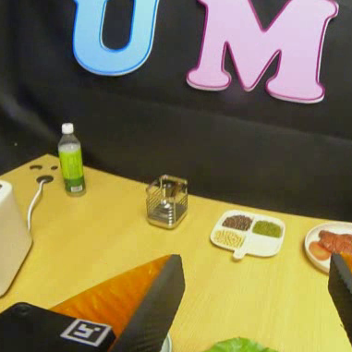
How far off is pixel [164, 88] from whoever took this picture in mm? 806mm
What's the range from the camera to pixel [264, 148] in mm? 774mm
Report the depth value at pixel [199, 141]. (Unit: mm) 837mm
Distance of pixel [312, 189] from camera < 2000mm? Return a boolean. True
